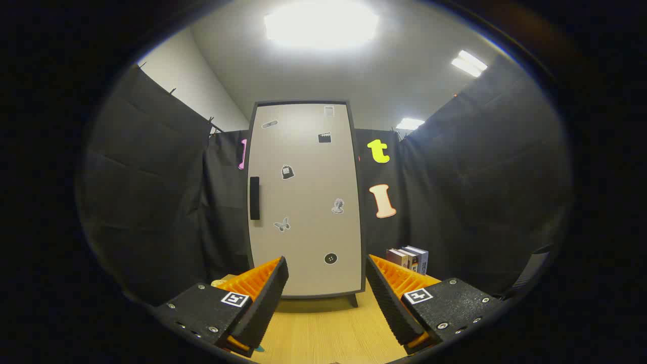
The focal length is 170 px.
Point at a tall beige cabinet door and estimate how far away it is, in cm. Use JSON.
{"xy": [306, 197], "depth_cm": 49.7}
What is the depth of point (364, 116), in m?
2.833
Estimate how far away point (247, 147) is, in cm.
49.7
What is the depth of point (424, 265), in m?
0.523
